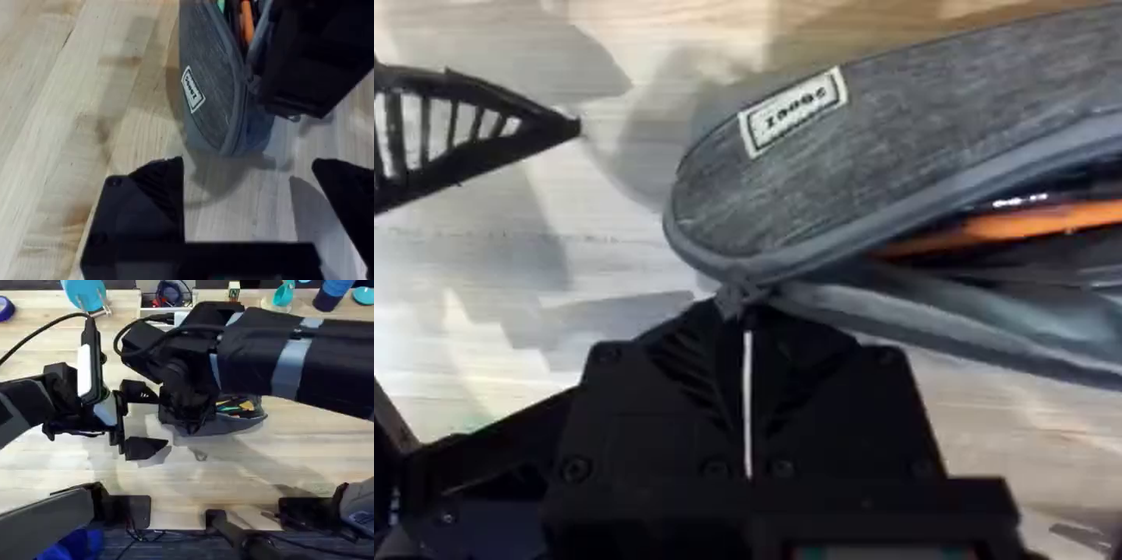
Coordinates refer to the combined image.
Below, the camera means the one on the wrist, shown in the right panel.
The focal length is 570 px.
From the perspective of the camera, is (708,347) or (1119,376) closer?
(708,347)

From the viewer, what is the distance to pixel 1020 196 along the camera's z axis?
19.7 cm

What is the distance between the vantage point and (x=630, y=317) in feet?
0.945

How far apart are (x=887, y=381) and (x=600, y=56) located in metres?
0.168

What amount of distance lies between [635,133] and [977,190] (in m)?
0.151

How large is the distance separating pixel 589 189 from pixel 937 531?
0.674 feet

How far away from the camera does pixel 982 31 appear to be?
0.172m

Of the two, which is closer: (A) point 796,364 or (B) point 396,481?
(A) point 796,364

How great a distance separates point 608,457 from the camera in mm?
115

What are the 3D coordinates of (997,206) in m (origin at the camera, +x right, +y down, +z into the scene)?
(0.087, -0.026, 0.200)

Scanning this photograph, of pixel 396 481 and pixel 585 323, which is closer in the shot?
pixel 396 481

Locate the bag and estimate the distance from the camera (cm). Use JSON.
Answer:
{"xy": [941, 140], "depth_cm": 13.9}

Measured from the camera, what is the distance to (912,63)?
169 mm

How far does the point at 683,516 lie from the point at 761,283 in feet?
0.330

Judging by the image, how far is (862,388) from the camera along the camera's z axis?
13.5 centimetres

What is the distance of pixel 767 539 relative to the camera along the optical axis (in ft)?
0.307

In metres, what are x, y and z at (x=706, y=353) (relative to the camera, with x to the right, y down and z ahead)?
(-0.011, 0.020, 0.151)

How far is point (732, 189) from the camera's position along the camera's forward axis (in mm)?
184
